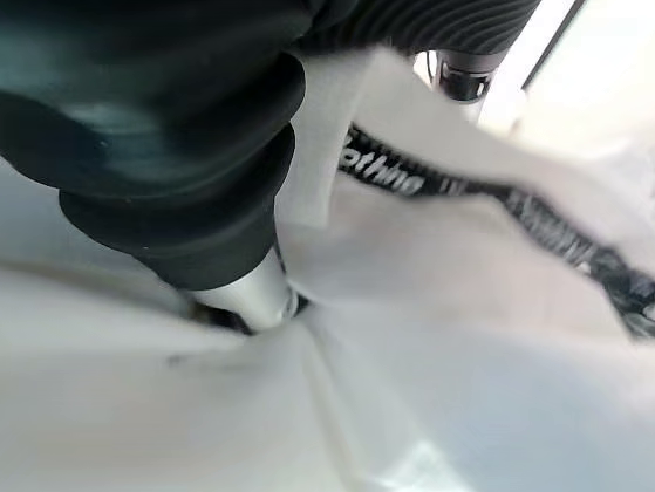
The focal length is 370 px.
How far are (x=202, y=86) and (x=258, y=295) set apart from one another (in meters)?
0.050

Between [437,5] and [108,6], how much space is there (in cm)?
7.8

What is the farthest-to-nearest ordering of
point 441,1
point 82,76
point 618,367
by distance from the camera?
point 618,367
point 441,1
point 82,76

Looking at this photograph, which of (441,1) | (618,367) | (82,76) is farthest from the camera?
(618,367)

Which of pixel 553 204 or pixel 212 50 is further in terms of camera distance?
pixel 553 204

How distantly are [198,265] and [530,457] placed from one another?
0.110 m

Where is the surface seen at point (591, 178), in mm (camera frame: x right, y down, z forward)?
(105, -27, 152)

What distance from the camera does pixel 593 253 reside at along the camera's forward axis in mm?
148

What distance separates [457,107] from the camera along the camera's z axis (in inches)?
4.95

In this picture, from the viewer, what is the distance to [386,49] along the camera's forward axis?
9.5 centimetres

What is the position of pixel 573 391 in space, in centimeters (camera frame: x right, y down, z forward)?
(7.8, 4.6, 11.5)

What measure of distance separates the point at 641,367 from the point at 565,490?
51mm

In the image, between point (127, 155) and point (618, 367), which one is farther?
point (618, 367)

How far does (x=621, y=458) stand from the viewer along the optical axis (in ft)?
0.352

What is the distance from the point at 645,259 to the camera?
0.151 m

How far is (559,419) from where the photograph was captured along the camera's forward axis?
4.39 inches

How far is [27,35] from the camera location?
3.5 cm

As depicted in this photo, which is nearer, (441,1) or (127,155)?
(127,155)

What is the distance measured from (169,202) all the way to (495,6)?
97 mm

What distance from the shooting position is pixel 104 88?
0.040 metres

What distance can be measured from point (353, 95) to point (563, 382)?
107 mm

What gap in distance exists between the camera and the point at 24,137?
0.046 meters

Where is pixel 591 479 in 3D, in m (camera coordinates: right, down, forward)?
(0.077, 0.068, 0.105)
